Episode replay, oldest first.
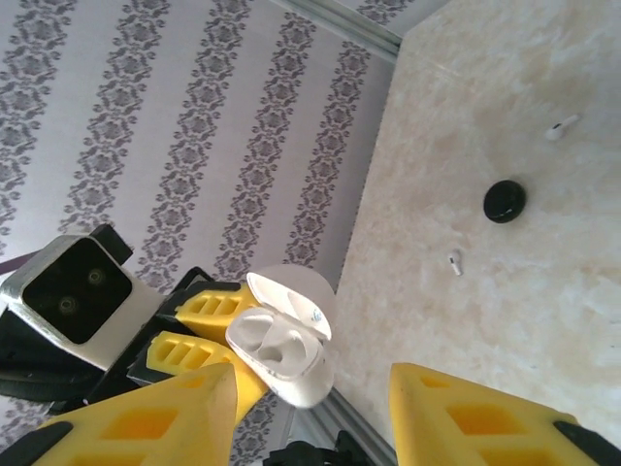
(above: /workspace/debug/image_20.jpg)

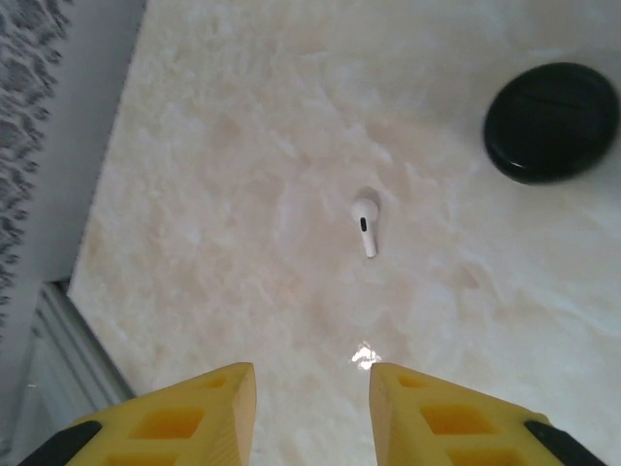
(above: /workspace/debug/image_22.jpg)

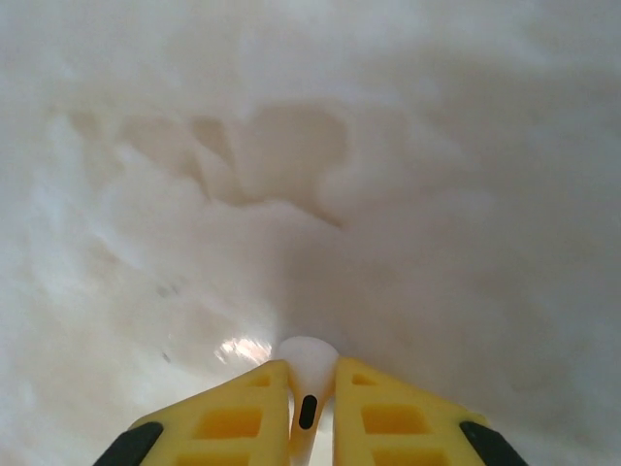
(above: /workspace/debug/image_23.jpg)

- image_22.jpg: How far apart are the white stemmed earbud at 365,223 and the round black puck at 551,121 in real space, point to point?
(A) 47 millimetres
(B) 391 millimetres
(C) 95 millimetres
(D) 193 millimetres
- (C) 95 millimetres
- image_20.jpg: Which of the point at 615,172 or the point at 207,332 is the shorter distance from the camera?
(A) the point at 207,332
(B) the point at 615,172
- (A) the point at 207,332
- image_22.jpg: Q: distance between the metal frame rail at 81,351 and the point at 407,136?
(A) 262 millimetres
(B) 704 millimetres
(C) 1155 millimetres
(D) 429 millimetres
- (D) 429 millimetres
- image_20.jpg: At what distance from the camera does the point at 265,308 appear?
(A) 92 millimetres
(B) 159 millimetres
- (B) 159 millimetres
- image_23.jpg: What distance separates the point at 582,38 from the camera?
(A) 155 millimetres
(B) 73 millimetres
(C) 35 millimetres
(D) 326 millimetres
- (B) 73 millimetres
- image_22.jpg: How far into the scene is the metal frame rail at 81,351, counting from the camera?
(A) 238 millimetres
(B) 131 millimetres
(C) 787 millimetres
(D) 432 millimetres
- (D) 432 millimetres
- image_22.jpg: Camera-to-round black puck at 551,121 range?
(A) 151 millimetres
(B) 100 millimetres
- (A) 151 millimetres
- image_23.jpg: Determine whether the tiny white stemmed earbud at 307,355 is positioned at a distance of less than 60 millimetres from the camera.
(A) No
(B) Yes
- (A) No
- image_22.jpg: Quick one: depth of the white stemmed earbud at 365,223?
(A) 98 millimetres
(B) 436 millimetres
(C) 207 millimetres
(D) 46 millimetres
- (C) 207 millimetres
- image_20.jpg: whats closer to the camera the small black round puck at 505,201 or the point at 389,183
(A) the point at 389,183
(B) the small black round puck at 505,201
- (B) the small black round puck at 505,201
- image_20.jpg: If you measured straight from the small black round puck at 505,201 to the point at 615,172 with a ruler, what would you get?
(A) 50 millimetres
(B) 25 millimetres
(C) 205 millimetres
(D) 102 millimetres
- (D) 102 millimetres
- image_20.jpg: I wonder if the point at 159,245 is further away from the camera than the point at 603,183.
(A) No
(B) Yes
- (B) Yes
